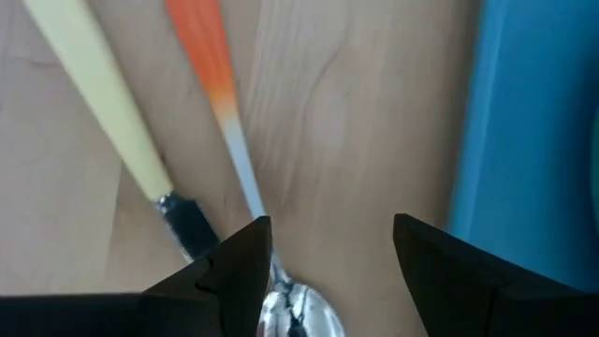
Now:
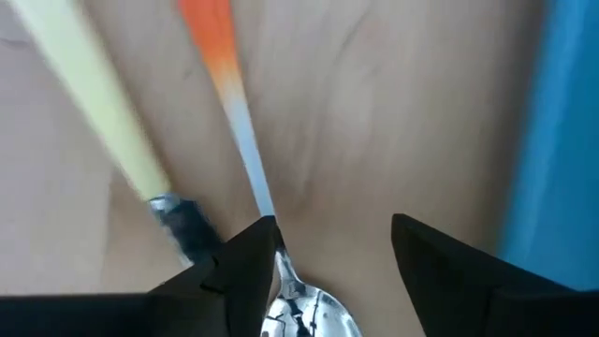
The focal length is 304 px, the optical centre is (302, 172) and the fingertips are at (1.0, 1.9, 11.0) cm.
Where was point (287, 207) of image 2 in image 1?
[275, 209]
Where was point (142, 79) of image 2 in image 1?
[148, 94]
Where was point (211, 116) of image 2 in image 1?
[208, 129]
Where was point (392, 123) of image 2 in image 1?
[361, 139]
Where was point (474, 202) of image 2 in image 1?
[427, 204]
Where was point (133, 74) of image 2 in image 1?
[141, 92]
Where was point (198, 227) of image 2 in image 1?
[198, 224]
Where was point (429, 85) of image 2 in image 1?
[389, 109]
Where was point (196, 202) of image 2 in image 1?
[195, 202]
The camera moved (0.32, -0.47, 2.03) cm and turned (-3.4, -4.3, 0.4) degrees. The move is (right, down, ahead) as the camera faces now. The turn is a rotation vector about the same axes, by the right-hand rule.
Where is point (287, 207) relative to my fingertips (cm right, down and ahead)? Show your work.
Match in image 1: (275, 209)
Lens distortion: small
With the camera's turn undone = (275, 209) rotated by (3.4, 4.3, -0.4) degrees = (298, 191)
Disparity in y = 191 − 207 = -16 px
Pixels from centre = 191 − 172 = 19 px
Depth = (focal length × move down − pixels from centre × move ahead) / disparity = (304 × (-0.47) − 19 × 2.03) / (-16) = (-142.88 − 38.57) / (-16) = -181.45 / (-16) = 11.3 cm
Right of the camera = (x − centre x) × depth / focal length = (287 − 302) × 11.3 / 304 = -0.6 cm
Down from the camera = (y − centre y) × depth / focal length = (207 − 172) × 11.3 / 304 = 1.3 cm
Offset = (right, down, depth) − fingertips = (-0.6, 1.3, 11.3) − (1.0, 1.9, 11.0) = (-1.6, -0.6, 0.3) cm
Is that point where the fingertips would close? maybe
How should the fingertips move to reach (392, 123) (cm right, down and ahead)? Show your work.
Match in image 1: (361, 139)
Lens distortion: small
With the camera's turn undone = (361, 139) rotated by (3.4, 4.3, -0.4) degrees = (385, 119)
Disparity in x = 385 − 392 = -7 px, too small to triangulate
Depth ≈ 11.1 cm
Right of the camera = (x − centre x) × depth / focal length = (392 − 302) × 11.1 / 304 = 3.3 cm
Down from the camera = (y − centre y) × depth / focal length = (123 − 172) × 11.1 / 304 = -1.8 cm
Offset = (right, down, depth) − fingertips = (3.3, -1.8, 11.1) − (1.0, 1.9, 11.0) = (2.3, -3.7, 0.1) cm
Is that point where the fingertips would close? no
